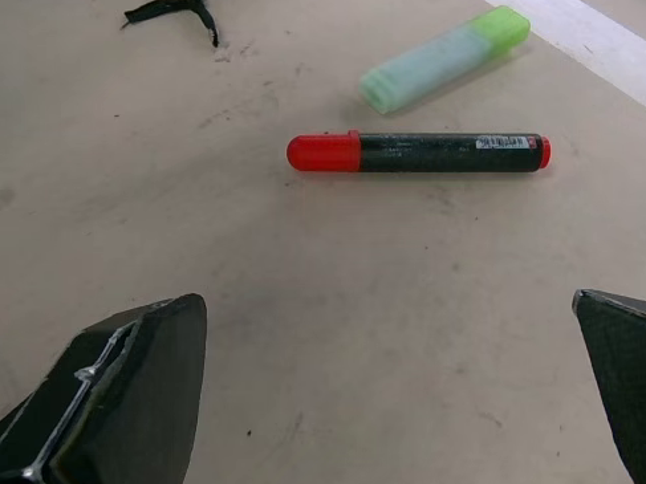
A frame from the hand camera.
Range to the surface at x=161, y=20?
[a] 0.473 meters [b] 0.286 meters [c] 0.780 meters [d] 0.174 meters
b

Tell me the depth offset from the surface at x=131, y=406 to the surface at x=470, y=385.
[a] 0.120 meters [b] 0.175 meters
a

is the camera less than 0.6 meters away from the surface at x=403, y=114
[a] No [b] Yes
b

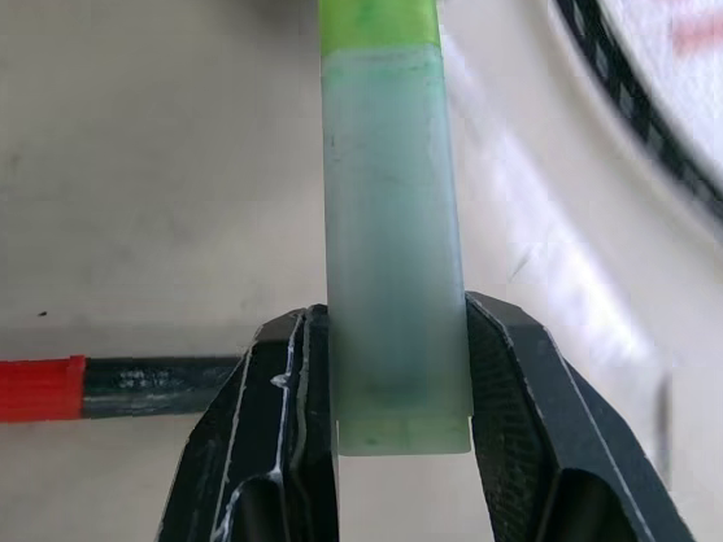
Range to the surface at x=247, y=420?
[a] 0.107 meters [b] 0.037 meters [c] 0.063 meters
c

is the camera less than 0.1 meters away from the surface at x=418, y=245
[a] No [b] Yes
b

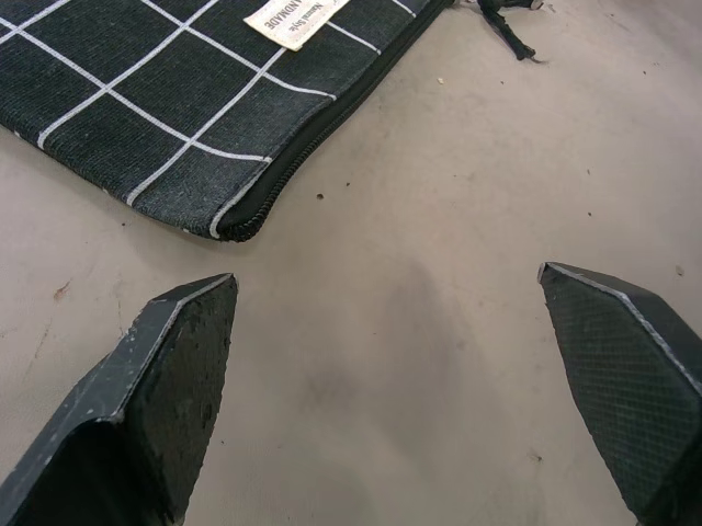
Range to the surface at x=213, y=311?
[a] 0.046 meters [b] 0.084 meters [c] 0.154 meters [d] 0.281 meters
b

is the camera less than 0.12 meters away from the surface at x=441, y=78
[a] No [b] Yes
a

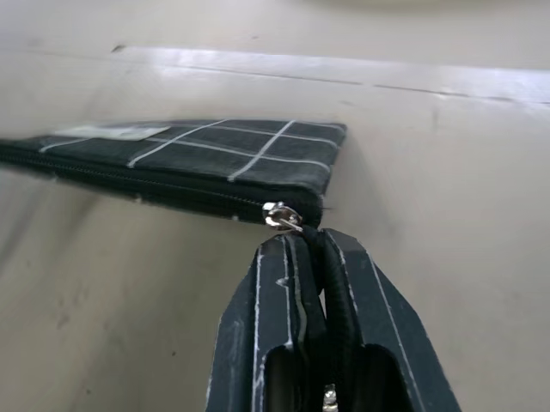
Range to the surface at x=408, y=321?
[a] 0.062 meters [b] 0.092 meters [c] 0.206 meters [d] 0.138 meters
a

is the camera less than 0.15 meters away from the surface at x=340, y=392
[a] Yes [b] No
a

